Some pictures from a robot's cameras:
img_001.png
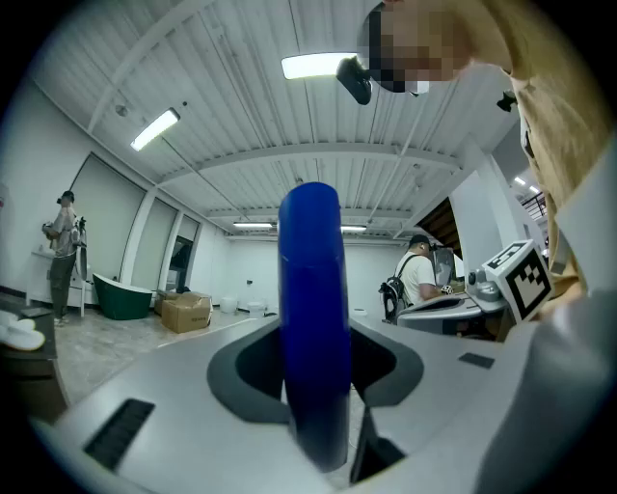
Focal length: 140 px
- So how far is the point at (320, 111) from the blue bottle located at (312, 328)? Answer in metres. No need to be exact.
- 2.0 meters
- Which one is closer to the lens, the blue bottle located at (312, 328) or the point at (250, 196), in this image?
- The blue bottle located at (312, 328)
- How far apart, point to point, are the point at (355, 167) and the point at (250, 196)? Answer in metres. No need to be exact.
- 2.3 meters
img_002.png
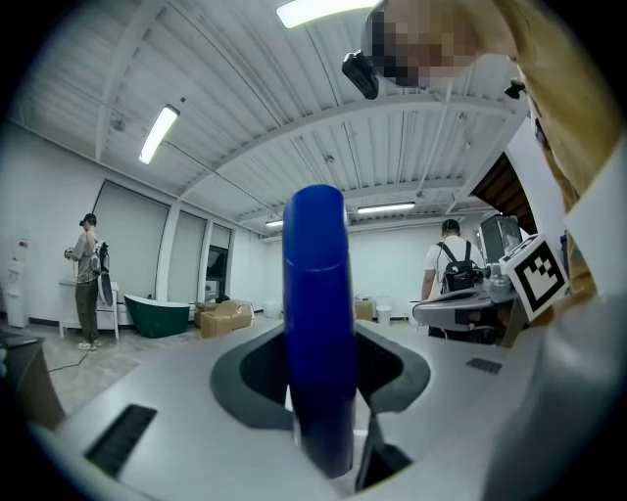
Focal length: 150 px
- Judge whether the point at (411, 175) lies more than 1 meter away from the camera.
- Yes
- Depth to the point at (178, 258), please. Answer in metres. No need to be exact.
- 2.6 meters
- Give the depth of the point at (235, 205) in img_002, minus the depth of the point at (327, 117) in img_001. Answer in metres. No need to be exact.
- 2.0 meters
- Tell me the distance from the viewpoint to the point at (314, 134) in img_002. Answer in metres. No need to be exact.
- 1.6 meters
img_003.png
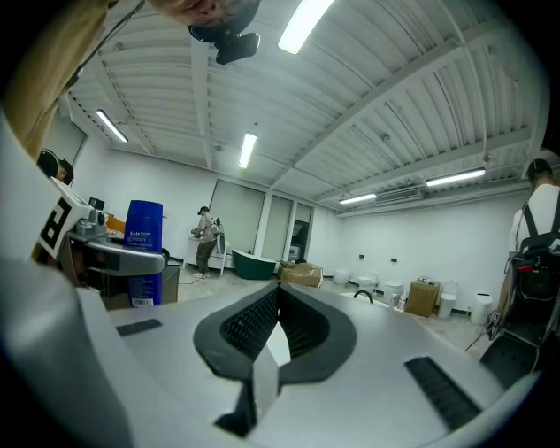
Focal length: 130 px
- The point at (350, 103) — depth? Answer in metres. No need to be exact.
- 1.2 meters
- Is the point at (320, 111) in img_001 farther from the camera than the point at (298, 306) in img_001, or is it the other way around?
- The point at (320, 111) in img_001
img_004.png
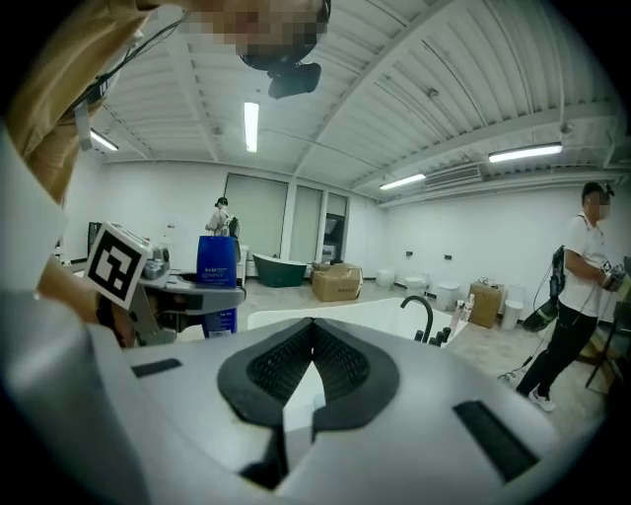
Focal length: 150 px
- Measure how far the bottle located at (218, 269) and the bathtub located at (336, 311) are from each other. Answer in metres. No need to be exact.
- 1.1 meters
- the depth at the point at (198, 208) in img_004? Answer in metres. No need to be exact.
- 2.9 meters
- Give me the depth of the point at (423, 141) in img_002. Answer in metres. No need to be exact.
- 1.5 meters
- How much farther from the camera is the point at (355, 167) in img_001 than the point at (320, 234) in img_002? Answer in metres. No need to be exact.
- 2.0 meters
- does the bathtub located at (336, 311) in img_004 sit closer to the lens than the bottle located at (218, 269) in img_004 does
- No
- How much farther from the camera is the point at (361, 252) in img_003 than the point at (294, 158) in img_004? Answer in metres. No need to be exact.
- 1.1 meters
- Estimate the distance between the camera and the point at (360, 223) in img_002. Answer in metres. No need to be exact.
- 4.1 meters
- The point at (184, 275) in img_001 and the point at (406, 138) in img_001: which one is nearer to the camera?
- The point at (406, 138) in img_001
